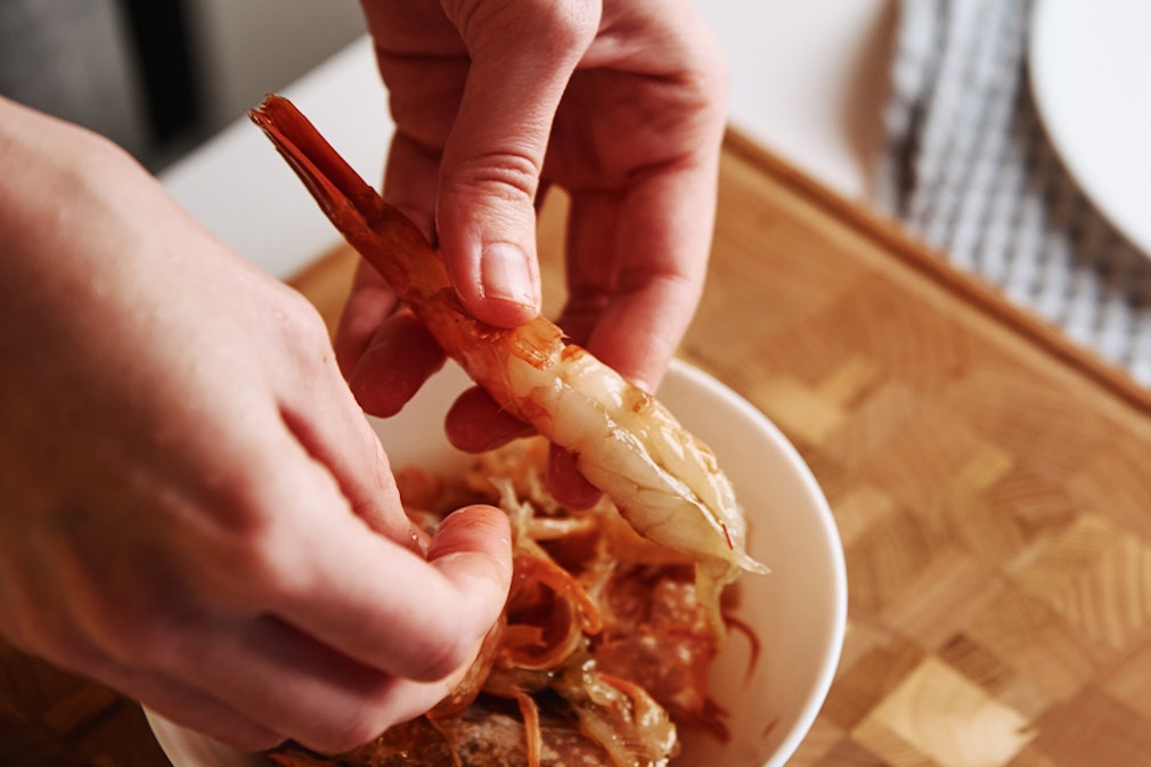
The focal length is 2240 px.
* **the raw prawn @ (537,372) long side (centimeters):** 16
